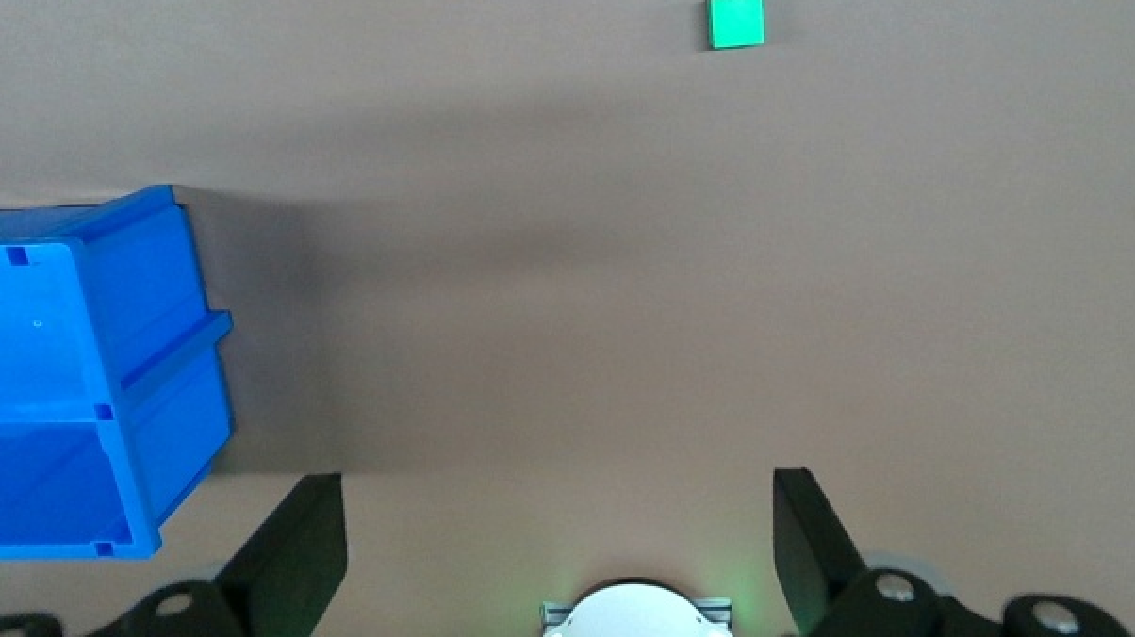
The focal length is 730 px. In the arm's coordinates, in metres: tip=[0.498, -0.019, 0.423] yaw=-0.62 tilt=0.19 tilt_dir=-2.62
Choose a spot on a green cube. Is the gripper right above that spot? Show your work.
Green cube: at (736, 16)
Spot straight below the gripper: (631, 139)
Offset right in the image ≈ 0.074 m
Offset up in the image ≈ 0.094 m
Image right, in the arm's axes = (cos(yaw), sin(yaw)) = (cos(-0.62), sin(-0.62)) = (0.814, -0.581)
Image up, in the arm's axes = (-sin(yaw), cos(yaw)) = (0.581, 0.814)
Move = offset right * image right + offset up * image up = 0.074 * (0.814, -0.581) + 0.094 * (0.581, 0.814) = (0.115, 0.034) m
Goal = tip + move = (0.498, -0.019) + (0.115, 0.034) = (0.613, 0.015) m
Length of the move = sqrt(0.115^2 + 0.034^2) = 0.120 m
Lined up (within 0.02 m)? 0.120 >= 0.02, so no
